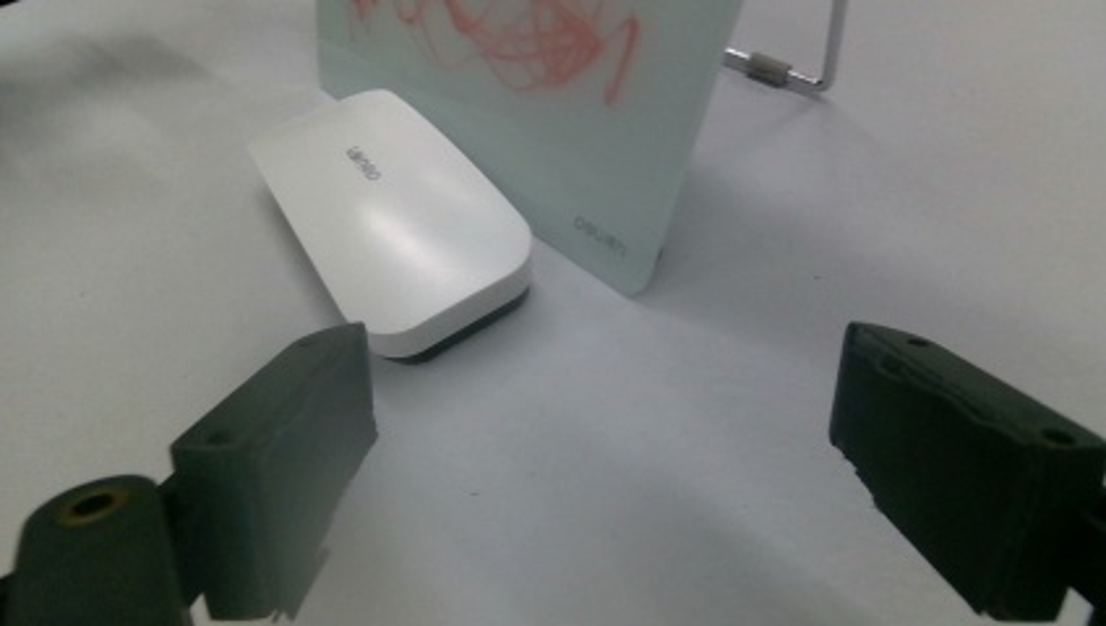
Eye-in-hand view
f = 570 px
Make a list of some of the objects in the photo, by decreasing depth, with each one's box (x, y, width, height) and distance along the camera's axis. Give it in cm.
small glass whiteboard: [318, 0, 423, 295]; 17.0 cm
white whiteboard eraser: [250, 91, 282, 269]; 16.9 cm

